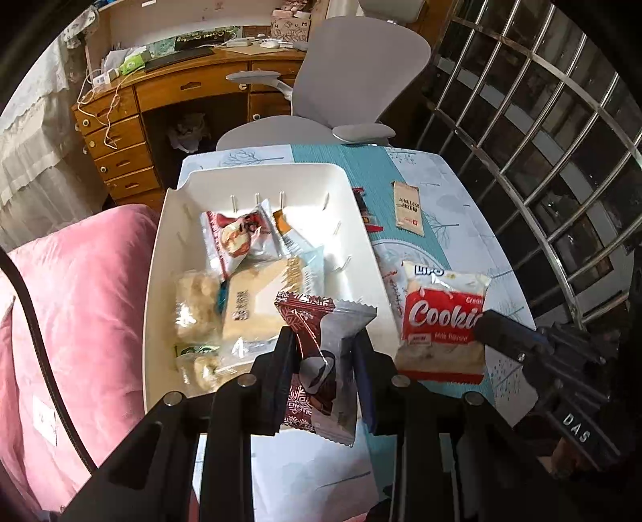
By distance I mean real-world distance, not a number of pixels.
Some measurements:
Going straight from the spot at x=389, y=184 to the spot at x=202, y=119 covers 1.31 m.
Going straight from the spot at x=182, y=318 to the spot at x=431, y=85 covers 1.00 m.
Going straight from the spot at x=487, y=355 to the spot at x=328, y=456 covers 0.29 m.
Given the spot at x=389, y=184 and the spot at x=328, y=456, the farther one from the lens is the spot at x=389, y=184.
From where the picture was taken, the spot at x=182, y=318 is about 0.22 m away.
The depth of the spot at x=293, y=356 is 0.11 m.
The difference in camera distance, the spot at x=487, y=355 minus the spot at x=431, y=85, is -0.32 m.
